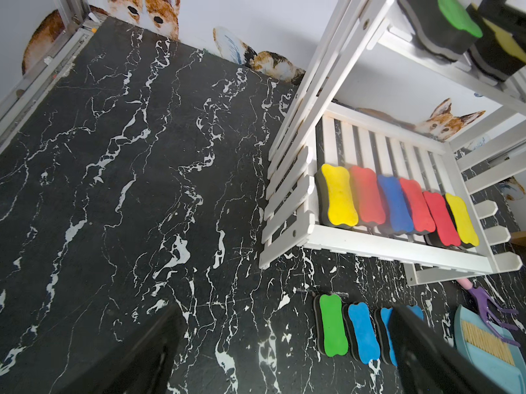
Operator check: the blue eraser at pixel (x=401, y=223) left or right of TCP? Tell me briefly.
Hmm, right.

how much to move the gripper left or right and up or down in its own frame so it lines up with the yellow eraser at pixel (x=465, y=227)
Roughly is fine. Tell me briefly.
Go 0.24 m right and 0.09 m down.

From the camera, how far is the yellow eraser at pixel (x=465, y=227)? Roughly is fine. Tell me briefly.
Roughly 0.30 m from the viewpoint.

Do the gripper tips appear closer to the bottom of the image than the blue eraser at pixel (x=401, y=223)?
Yes.

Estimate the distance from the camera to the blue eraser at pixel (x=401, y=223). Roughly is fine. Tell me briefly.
Somewhere near 0.26 m.

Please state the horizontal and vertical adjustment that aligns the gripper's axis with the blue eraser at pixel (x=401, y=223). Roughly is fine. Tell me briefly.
Shift 0.13 m right and 0.06 m down.

